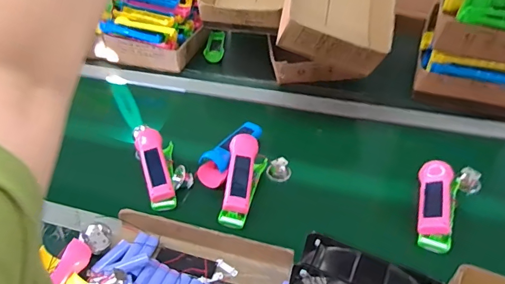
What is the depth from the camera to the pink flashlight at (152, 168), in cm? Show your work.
Opposite edges: (143, 125), (165, 211)
Real size across the line of sight ≈ 16.5 cm
Apparent size = √((165 − 143)² + (211 − 125)²) = 89 px
Focal length ≈ 410 px
Depth = focal length × real size ÷ apparent size = 410 × 16.5 ÷ 89 = 76.0 cm
